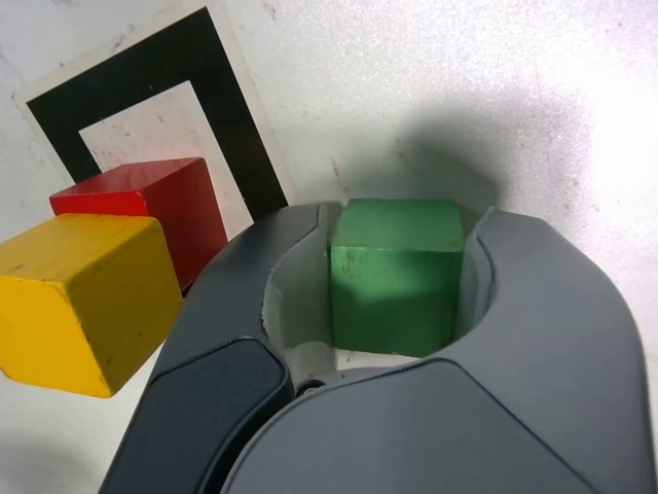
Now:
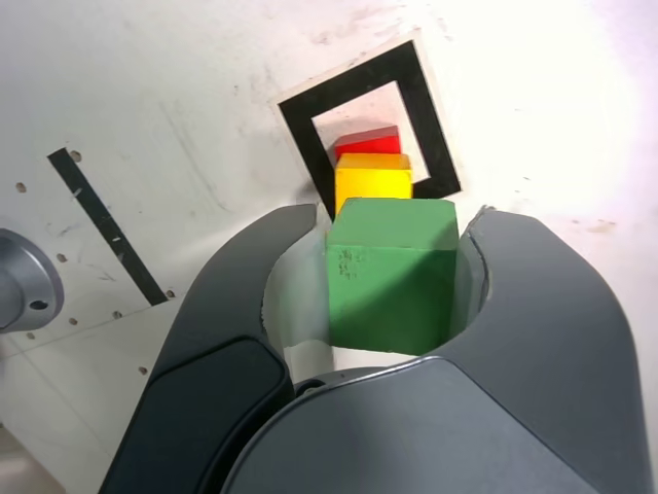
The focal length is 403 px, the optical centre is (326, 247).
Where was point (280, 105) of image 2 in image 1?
[29, 105]
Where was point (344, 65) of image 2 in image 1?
[108, 46]
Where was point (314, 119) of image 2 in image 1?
[82, 134]
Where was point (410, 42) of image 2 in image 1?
[203, 12]
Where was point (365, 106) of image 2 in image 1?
[151, 120]
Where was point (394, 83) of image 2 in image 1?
[188, 85]
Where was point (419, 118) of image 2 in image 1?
[237, 149]
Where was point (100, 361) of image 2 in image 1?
out of view
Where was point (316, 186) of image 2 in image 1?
hidden
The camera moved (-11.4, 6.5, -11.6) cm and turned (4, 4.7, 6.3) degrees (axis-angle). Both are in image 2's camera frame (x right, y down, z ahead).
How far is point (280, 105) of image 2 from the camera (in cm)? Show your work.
In image 1: (29, 105)
Lens distortion: small
With the camera's turn undone = (29, 105) rotated by (-4, -4.7, -6.3) degrees = (-32, 164)
Disparity in x = -32 - 280 = -312 px
Pixels from centre = -32 - 326 = -358 px
Depth = (focal length × move right - pixels from centre × move ahead) / disparity = (403 × (-11.4) - (-358) × (-11.6)) / (-312) = (-4594.2 - 4152.8) / (-312) = -8747 / (-312) = 28.0 cm
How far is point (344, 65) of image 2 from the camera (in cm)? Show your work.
In image 1: (108, 46)
Lens distortion: small
With the camera's turn undone = (108, 46) rotated by (-4, -4.7, -6.3) degrees = (51, 98)
Disparity in x = 51 - 344 = -293 px
Pixels from centre = 51 - 326 = -275 px
Depth = (focal length × move right - pixels from centre × move ahead) / disparity = (403 × (-11.4) - (-275) × (-11.6)) / (-293) = (-4594.2 - 3190) / (-293) = -7784.2 / (-293) = 26.6 cm
